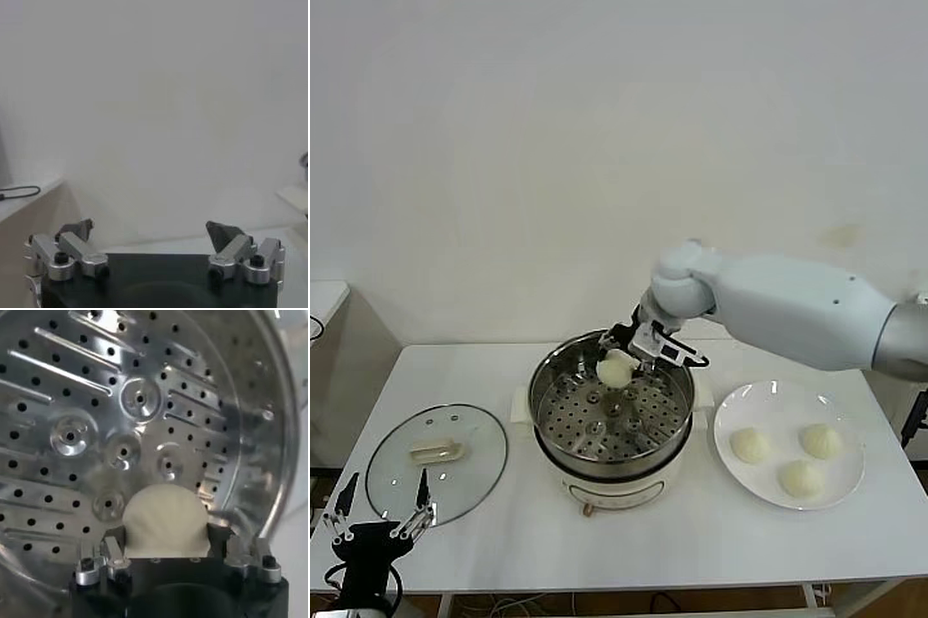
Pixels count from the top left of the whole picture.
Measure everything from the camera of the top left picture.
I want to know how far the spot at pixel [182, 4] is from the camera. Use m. 0.689 meters.
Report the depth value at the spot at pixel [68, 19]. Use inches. 28.8 inches.
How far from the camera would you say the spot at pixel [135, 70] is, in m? 0.723 meters.
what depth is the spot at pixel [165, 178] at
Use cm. 74.1 centimeters.
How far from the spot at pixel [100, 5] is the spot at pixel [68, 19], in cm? 9.0 centimeters.
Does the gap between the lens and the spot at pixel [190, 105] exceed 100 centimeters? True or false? False.
